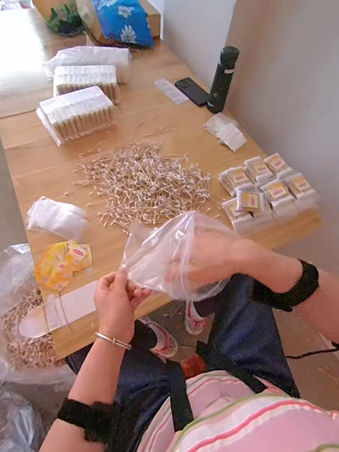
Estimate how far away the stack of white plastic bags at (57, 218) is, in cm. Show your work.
Opposite edges: (28, 210), (87, 227)
True size ≈ 15.5 cm
Apparent size = √((87 − 28)² + (227 − 210)²) = 61 px
Focal length ≈ 220 px
Distance = focal length × true size / apparent size = 220 × 15.5 / 61 = 55.9 cm
